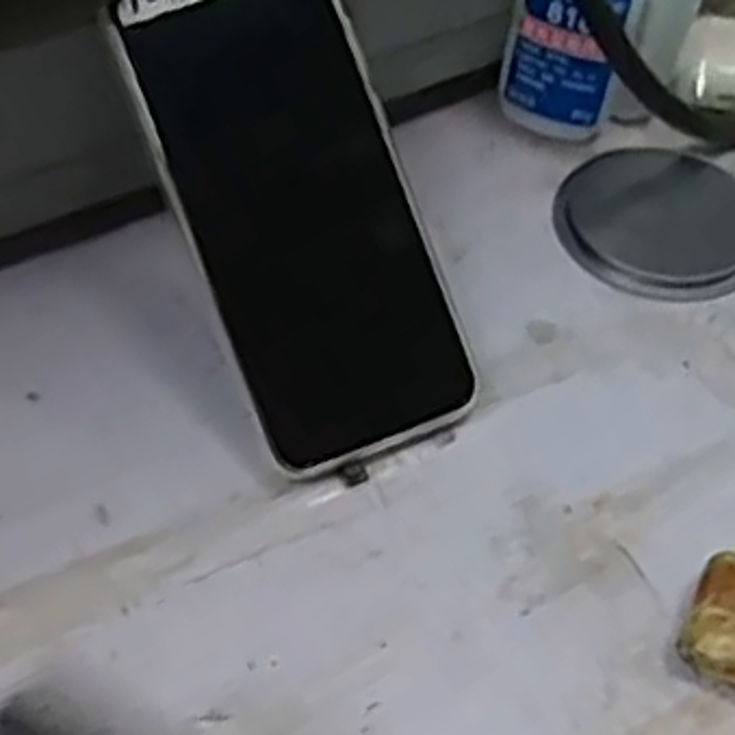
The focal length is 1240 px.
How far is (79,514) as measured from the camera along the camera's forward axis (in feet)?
1.271

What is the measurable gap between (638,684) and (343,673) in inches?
3.36

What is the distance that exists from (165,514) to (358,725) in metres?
0.093

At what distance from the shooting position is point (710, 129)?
507mm

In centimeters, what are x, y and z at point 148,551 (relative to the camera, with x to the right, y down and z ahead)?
(-6.7, 5.6, 38.0)

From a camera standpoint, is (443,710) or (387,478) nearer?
(443,710)

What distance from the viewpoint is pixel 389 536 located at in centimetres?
38.3

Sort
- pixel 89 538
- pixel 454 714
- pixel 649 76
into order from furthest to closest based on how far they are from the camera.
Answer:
pixel 649 76 → pixel 89 538 → pixel 454 714

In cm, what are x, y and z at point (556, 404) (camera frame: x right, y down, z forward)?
(6.4, 1.3, 41.9)

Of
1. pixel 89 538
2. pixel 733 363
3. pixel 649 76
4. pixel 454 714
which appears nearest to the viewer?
pixel 454 714

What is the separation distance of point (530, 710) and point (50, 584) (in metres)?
0.146

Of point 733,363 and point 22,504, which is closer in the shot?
point 22,504

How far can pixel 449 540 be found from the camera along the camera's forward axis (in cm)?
38.3

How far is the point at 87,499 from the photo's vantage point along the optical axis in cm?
39.1

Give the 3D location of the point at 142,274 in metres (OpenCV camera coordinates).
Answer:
(-0.080, -0.033, 0.448)

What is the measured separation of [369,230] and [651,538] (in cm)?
13.4

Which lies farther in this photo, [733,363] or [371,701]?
[733,363]

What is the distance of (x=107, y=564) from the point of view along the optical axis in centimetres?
37.6

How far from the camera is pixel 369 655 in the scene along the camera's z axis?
35.6cm

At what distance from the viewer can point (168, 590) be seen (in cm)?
37.1

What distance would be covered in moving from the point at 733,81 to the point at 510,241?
12.8cm

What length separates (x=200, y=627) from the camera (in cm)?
36.2

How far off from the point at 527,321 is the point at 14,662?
21.0cm
